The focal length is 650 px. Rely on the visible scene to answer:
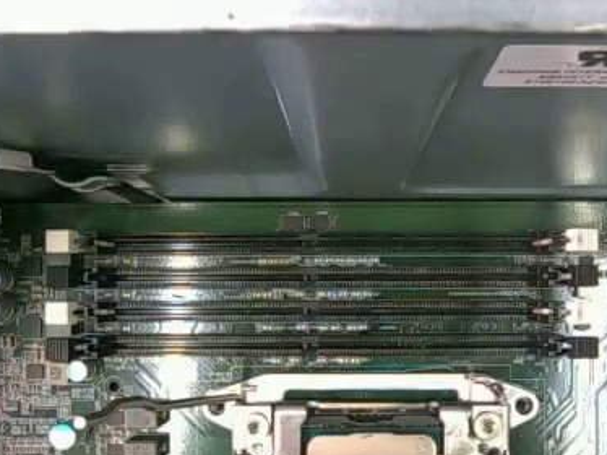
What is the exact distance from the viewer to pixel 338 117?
11.7 centimetres

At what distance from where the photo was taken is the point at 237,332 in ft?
0.652

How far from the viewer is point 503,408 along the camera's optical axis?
0.187 m

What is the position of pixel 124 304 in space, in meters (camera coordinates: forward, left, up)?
(0.200, 0.055, -0.024)

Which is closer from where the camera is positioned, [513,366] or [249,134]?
[249,134]

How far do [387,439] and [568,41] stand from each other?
0.136m

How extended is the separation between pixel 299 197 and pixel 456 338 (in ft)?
0.213

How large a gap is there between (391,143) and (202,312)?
0.093 meters

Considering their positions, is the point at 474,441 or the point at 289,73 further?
the point at 474,441

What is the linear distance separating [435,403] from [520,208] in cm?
6.5

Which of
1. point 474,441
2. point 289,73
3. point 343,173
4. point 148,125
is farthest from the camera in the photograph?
point 474,441

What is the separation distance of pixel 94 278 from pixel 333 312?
0.233ft

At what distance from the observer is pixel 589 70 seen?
91 mm

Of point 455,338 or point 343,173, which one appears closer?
point 343,173

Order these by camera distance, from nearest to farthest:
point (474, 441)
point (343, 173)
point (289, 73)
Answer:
point (289, 73) < point (343, 173) < point (474, 441)

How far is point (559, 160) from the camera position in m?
0.145

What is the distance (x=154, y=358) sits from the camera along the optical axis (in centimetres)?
20.0

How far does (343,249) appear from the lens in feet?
0.650

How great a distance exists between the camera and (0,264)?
20.7 cm

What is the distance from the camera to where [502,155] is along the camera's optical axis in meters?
0.143

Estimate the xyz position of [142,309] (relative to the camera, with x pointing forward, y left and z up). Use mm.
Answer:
(200, 49, -25)

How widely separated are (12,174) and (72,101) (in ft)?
0.228

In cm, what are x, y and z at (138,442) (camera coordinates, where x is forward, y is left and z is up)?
(19.2, 5.0, -6.5)
